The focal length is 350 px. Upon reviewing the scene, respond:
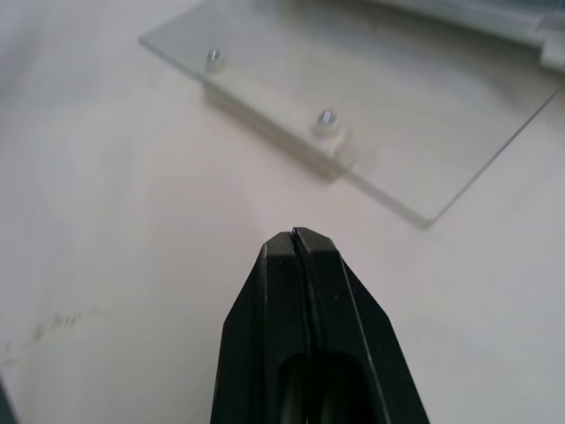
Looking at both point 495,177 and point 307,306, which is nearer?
point 307,306

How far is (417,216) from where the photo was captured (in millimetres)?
160

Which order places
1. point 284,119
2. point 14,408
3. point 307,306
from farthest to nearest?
point 284,119, point 14,408, point 307,306

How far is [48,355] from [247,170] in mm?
132

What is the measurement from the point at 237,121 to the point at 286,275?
6.74 inches

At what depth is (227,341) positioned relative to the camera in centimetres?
6.3

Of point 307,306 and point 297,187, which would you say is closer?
point 307,306

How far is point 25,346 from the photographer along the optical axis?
162mm

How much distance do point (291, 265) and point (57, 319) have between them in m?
0.15

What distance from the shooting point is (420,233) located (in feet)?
0.51

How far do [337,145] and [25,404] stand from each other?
0.18 meters

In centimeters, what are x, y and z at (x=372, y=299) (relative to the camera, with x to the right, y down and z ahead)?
(1.9, 1.8, 6.8)

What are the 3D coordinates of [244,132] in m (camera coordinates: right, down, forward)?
(-0.020, -0.048, 0.217)

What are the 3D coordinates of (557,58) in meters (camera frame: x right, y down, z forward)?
(0.134, -0.072, 0.164)

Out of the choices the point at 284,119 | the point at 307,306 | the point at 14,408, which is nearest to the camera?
the point at 307,306

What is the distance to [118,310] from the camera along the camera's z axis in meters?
0.16

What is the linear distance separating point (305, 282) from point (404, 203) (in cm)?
11.3

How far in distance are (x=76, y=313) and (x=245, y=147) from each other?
4.91 inches

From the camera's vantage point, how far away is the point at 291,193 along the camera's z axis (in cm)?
18.3

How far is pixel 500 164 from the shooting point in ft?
0.54

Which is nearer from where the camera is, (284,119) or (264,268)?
(264,268)

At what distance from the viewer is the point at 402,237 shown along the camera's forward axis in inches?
6.14

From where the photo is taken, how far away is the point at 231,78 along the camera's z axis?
239 mm
